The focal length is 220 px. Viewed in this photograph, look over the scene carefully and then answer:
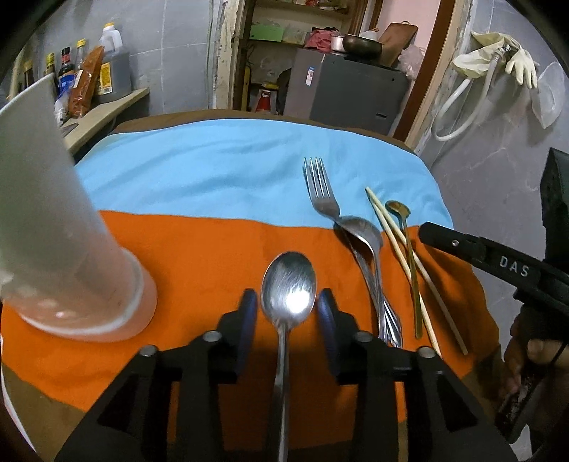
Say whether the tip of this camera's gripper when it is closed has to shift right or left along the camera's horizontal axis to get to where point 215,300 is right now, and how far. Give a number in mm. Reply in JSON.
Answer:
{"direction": "left", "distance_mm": 42}

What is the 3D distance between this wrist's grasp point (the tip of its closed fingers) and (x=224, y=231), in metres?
0.065

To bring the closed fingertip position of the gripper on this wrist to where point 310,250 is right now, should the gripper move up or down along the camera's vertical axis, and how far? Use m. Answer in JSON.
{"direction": "up", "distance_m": 0.027}

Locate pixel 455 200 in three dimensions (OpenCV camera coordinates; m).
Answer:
(0.644, -0.150, 0.638)

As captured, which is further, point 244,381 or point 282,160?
point 282,160

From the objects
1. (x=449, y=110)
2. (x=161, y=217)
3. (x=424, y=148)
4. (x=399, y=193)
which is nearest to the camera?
(x=161, y=217)

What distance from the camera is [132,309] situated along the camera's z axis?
0.091m

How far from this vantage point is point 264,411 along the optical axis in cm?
8.9

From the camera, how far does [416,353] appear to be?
65mm

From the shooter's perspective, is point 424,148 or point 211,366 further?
point 424,148

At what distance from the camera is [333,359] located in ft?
0.254

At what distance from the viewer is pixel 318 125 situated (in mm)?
259

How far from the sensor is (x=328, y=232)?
175 mm

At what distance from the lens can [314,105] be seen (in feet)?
2.884

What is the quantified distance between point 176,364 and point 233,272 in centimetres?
7.8

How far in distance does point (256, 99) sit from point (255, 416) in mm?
1782

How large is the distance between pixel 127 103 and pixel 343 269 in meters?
0.601

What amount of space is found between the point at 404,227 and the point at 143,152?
0.277 m

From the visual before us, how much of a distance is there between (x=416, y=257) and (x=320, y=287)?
0.333 feet

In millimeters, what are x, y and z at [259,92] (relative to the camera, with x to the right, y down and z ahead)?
(-195, -1106, 1355)

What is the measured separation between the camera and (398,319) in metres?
0.137

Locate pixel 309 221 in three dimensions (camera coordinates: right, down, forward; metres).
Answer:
(0.019, -0.015, 0.179)

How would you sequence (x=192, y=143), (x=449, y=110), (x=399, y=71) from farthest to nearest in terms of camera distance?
(x=399, y=71) > (x=449, y=110) > (x=192, y=143)

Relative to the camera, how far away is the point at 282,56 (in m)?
1.290

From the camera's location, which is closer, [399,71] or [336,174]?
[336,174]

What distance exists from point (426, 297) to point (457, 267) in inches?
2.94

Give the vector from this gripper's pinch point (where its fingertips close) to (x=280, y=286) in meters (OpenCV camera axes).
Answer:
(-0.003, -0.007, -0.004)
